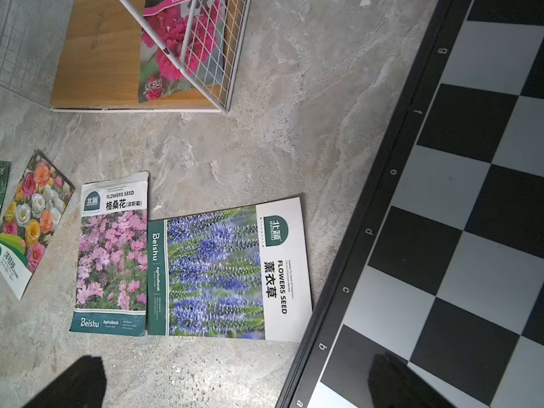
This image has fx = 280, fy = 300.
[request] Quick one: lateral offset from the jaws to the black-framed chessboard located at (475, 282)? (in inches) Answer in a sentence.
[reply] Relative to the jaws, the side-to-side position of the black-framed chessboard located at (475, 282) is 5.5 inches to the right.
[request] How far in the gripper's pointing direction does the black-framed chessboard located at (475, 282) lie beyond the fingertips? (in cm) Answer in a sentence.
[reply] In the gripper's forward direction, the gap from the tips to the black-framed chessboard located at (475, 282) measures 6.7 centimeters.
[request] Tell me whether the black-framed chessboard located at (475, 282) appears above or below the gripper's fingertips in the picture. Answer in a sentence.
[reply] The black-framed chessboard located at (475, 282) appears above the gripper's fingertips in the picture.
